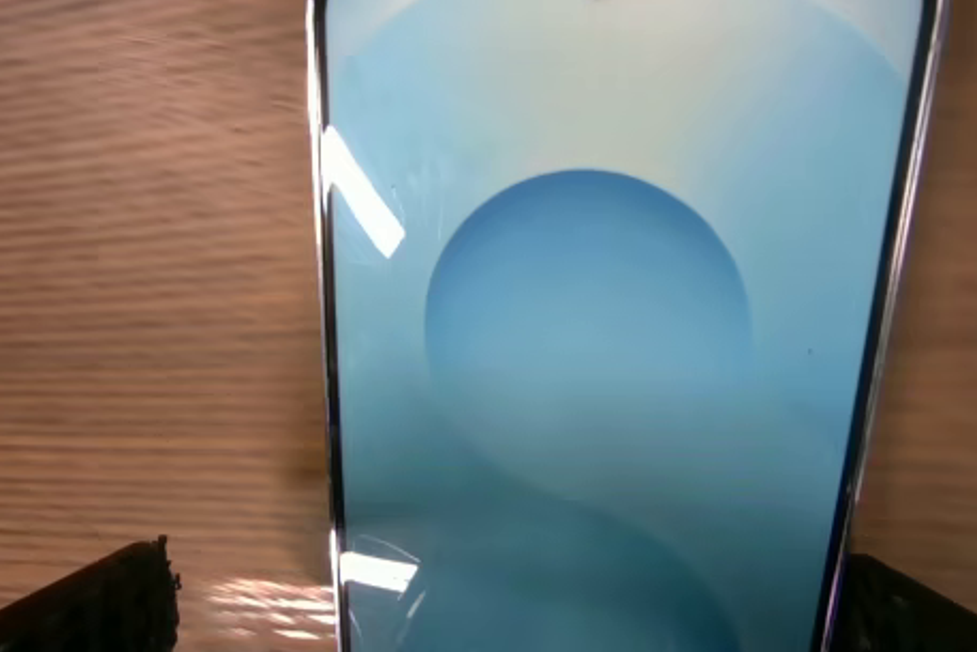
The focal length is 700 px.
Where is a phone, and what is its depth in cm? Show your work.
Pixel: (621, 127)
Edge pixels: (326, 337), (884, 337)
Apparent span = 884 - 326 = 558 px
Actual span ≈ 7.5 cm
Depth = focal length * actual span / apparent span = 700 * 7.5 / 558 = 9.4 cm
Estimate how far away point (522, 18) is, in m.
0.085
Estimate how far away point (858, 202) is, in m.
0.085
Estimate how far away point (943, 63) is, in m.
0.080
